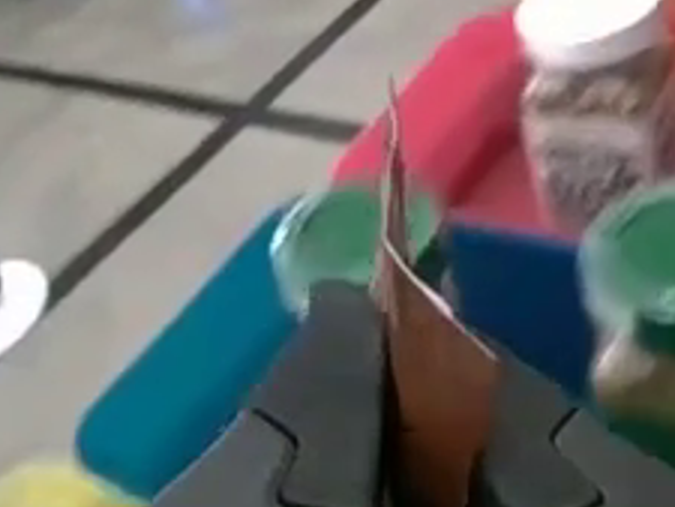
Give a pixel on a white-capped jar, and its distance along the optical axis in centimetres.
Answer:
(598, 91), 30.9 centimetres
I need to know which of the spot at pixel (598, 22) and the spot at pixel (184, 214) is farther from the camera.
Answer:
spot at pixel (184, 214)
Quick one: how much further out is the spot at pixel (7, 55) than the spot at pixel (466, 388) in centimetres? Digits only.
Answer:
291.9
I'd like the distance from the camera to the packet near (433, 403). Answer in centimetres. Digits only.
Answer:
8.0
